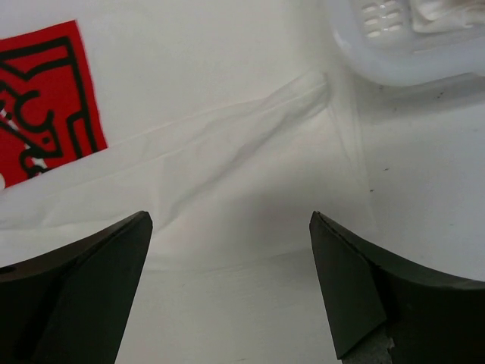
Query: If the camera pans right, will the white cloth at (433,15) drift toward the middle of the frame?
(1) yes
(2) no
Result: 1
Query: Would panning the wrist camera slightly right bring the white cloth at (433,15) nearer the image centre?
(1) no
(2) yes
Result: 2
